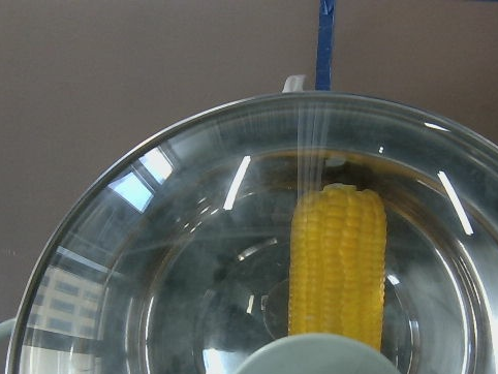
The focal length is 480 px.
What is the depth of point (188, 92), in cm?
32.2
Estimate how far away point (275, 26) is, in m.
0.318
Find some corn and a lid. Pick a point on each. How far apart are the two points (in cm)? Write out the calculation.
Corn: pixel (338, 222), depth ≈ 22.9 cm
Lid: pixel (159, 284), depth ≈ 24.4 cm
Difference across the image ≈ 9.5 cm
Depth difference = 24.4 - 22.9 = 1.5 cm
Straight-line distance = sqrt(difference across the image^2 + depth difference^2) = sqrt(9.5^2 + 1.5^2) = 9.6 cm
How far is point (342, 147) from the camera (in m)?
0.199
